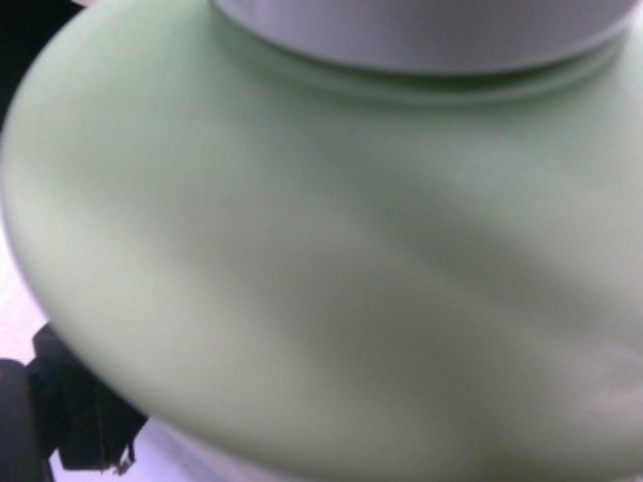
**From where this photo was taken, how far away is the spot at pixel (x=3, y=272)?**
32.6 cm

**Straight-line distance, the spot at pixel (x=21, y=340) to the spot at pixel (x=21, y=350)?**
0.8 cm

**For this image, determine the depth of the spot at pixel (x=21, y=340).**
29.5 cm

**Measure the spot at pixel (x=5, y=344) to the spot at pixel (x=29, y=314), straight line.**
2.4 cm

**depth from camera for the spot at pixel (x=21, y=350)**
29.0 cm

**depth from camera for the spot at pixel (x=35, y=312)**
30.8 cm

